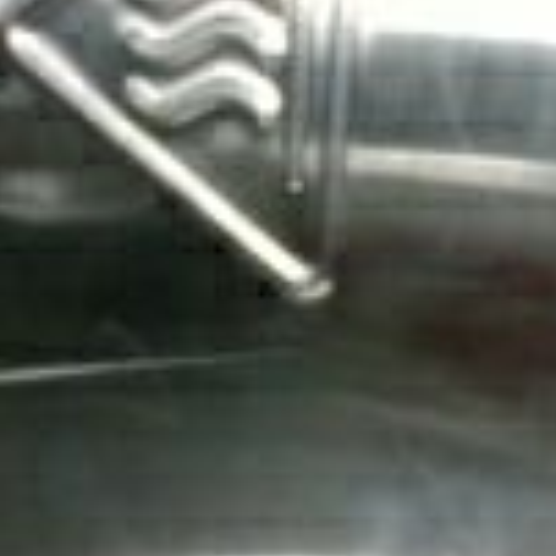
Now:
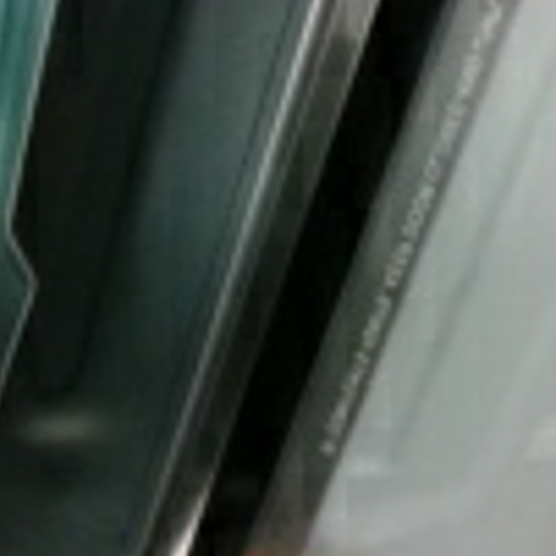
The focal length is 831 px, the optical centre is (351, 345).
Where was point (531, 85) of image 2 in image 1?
out of view
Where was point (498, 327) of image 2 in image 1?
out of view
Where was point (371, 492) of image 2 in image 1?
out of view
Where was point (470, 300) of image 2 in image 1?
out of view
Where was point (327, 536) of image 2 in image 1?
out of view
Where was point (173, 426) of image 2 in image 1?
out of view
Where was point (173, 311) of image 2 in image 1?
out of view
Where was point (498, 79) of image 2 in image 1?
out of view
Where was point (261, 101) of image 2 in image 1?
out of view
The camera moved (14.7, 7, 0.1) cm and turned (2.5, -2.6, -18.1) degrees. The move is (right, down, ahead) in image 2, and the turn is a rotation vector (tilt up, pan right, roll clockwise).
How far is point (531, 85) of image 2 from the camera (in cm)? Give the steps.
In image 1: out of view, so can't triangulate
Depth ≈ 20.2 cm
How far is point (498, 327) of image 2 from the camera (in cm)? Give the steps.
In image 1: out of view, so can't triangulate
Depth ≈ 21.0 cm
